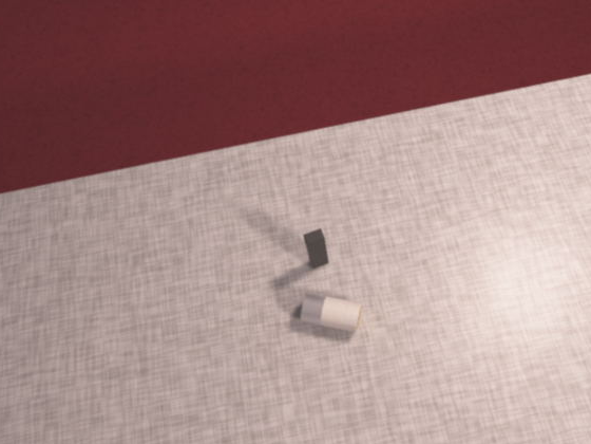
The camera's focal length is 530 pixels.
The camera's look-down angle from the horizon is 62°.
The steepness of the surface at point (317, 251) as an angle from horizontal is 90°.
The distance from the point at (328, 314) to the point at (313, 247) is 5.9 cm.
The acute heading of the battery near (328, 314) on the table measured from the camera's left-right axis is 14°.
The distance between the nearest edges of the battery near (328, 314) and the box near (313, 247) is 2.9 cm.
